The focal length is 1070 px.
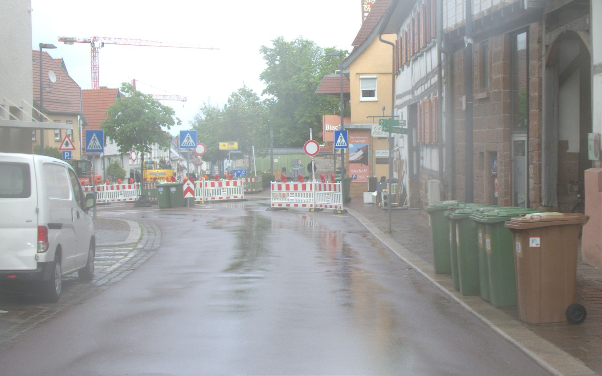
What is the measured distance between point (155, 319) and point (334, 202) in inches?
1056

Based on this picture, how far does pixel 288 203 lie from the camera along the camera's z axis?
40.2 meters

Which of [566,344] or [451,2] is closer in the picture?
[566,344]

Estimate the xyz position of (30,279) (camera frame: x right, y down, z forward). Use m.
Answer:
(-3.16, 1.11, 12.63)

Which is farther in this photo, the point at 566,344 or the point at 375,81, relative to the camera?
the point at 375,81

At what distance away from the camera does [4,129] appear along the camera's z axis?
26.6 meters

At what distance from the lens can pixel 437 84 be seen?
30.8m

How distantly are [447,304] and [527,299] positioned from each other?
2348 millimetres

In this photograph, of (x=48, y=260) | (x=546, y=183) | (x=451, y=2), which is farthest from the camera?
(x=451, y=2)

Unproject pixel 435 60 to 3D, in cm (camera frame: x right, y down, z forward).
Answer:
(398, -359, 3135)

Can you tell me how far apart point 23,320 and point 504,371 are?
6323 mm

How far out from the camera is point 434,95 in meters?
32.0

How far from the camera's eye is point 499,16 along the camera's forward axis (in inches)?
887

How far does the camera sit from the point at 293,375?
27.6ft

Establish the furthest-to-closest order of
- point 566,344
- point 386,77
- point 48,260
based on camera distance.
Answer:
1. point 386,77
2. point 48,260
3. point 566,344

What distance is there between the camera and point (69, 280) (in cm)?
1364

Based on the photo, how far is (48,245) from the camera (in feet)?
41.8

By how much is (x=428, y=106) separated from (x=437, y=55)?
104 inches

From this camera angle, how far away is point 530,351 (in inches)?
362

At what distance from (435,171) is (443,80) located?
344cm

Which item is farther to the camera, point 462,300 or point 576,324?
point 462,300

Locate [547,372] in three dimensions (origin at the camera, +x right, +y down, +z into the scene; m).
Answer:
(1.93, 1.45, 8.36)

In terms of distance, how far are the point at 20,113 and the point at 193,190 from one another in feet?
55.5
